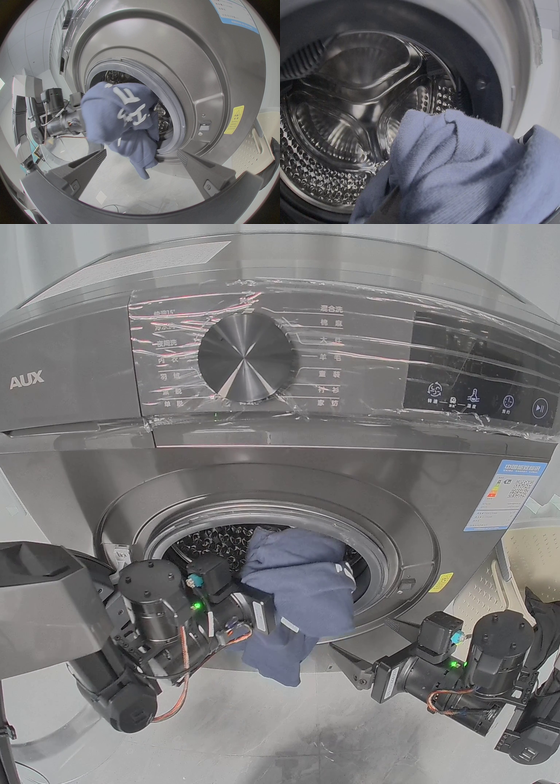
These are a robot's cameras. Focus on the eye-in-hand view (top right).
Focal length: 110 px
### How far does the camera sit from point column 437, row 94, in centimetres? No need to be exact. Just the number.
38

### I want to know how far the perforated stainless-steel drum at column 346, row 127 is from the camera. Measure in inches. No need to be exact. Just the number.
11

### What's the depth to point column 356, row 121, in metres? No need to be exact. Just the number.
0.29

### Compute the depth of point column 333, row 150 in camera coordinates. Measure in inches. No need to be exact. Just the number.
11

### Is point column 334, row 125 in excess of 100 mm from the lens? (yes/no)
Yes.

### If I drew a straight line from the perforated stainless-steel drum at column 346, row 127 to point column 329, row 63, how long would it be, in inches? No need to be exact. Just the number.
8

